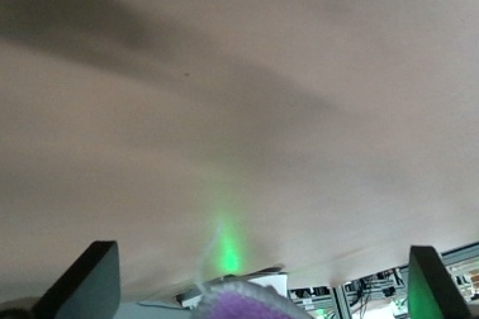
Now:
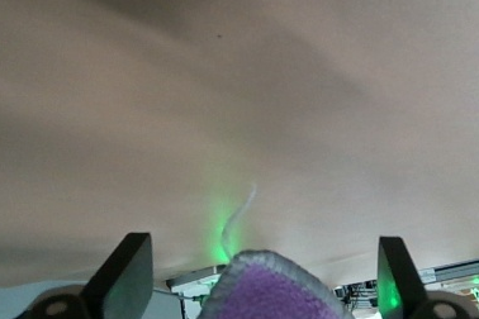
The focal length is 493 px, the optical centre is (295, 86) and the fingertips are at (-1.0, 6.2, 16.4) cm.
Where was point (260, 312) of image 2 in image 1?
out of view
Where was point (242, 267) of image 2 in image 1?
[215, 296]
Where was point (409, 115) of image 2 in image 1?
[384, 120]
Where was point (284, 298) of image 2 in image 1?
out of view
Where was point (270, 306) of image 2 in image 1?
out of view
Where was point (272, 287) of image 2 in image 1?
[244, 310]
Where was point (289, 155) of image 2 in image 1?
[274, 168]
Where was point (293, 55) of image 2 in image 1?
[259, 82]
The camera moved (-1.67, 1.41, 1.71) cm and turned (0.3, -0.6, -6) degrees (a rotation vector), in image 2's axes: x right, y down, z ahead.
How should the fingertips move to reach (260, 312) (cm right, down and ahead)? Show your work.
Match in image 1: out of view, so can't triangulate
Depth: about 15.1 cm
Right of the camera = (x - centre x) * depth / focal length = (260 - 295) * 15.1 / 493 = -1.1 cm
Down from the camera = (y - centre y) * depth / focal length = (312 - 86) * 15.1 / 493 = 6.9 cm
Offset = (right, down, depth) - fingertips = (-1.1, 6.9, 15.1) - (-1.0, 6.2, 16.4) = (-0.1, 0.7, -1.3) cm
Would closing now pinch that exact spot? yes
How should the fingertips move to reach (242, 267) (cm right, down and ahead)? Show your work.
Match in image 1: (215, 296)
Lens distortion: small
With the camera's turn undone = (215, 296) rotated by (-0.3, 0.6, 6) degrees = (198, 289)
Disparity in x = 198 - 242 = -44 px
Pixels from centre = 198 - 295 = -97 px
Depth = (focal length * move right - pixels from centre * move ahead) / disparity = (493 * (-1.67) - (-97) * 1.71) / (-44) = (-823.31 - (-165.87)) / (-44) = -657.44 / (-44) = 14.9 cm
Right of the camera = (x - centre x) * depth / focal length = (242 - 295) * 14.9 / 493 = -1.6 cm
Down from the camera = (y - centre y) * depth / focal length = (267 - 86) * 14.9 / 493 = 5.5 cm
Offset = (right, down, depth) - fingertips = (-1.6, 5.5, 14.9) - (-1.0, 6.2, 16.4) = (-0.6, -0.7, -1.5) cm
Would closing now pinch that exact spot? yes
